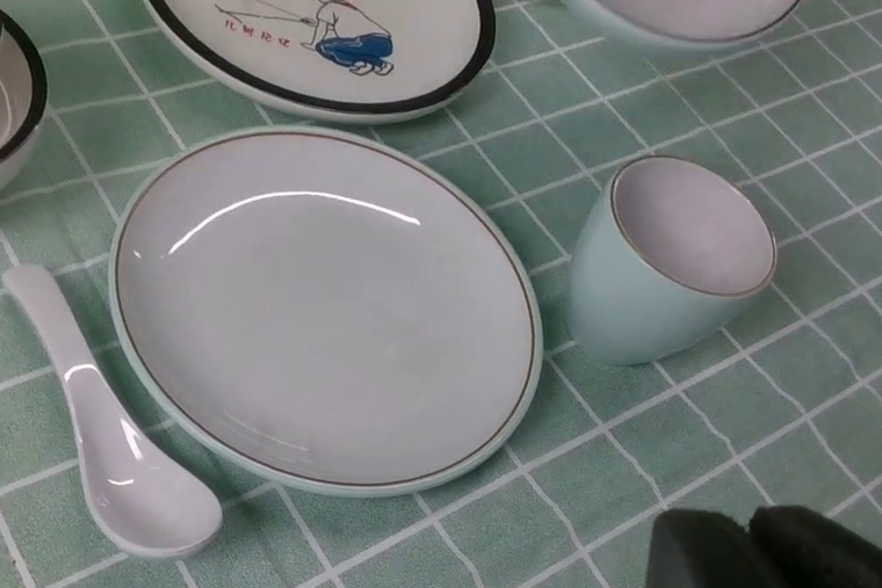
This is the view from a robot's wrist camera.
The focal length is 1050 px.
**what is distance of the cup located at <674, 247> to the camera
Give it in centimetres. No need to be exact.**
47

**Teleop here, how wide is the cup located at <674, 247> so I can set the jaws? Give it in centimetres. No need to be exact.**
9

